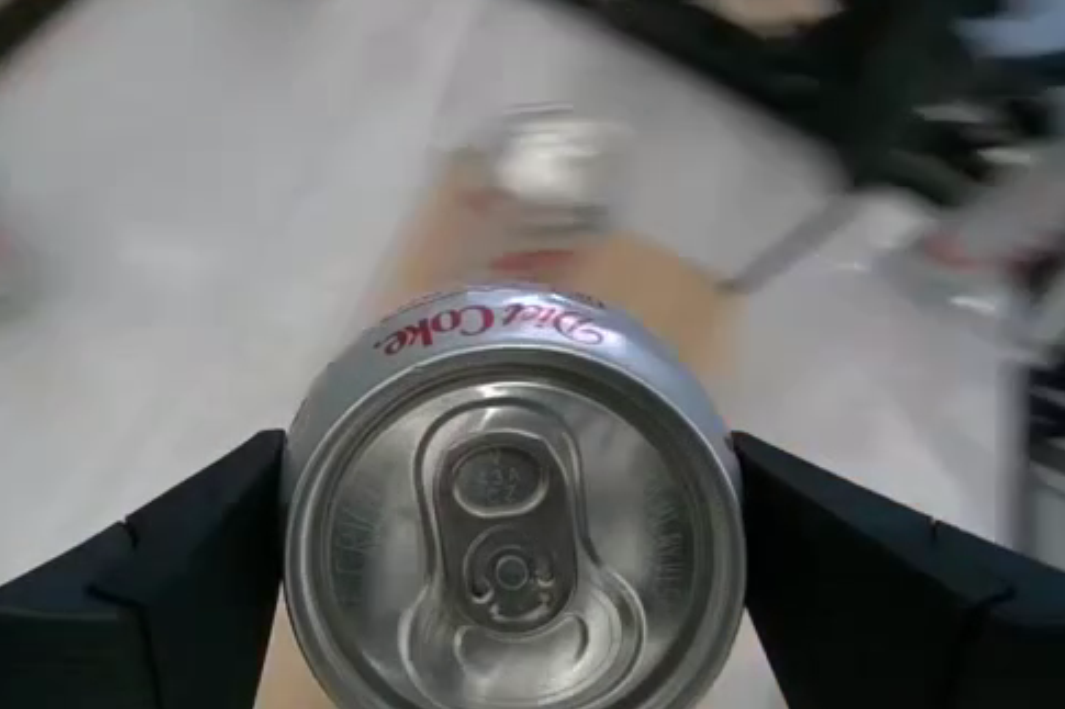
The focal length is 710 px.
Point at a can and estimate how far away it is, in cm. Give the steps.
Pixel: (512, 475)
Opposite edges: (286, 507), (738, 507)
Size in pixels = 738 − 286 = 452 px
Actual size ≈ 5.5 cm
Distance = focal length × actual size / size in pixels = 710 × 5.5 / 452 = 8.6 cm
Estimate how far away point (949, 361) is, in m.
0.56
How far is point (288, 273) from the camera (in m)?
0.45
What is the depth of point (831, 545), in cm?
7.7
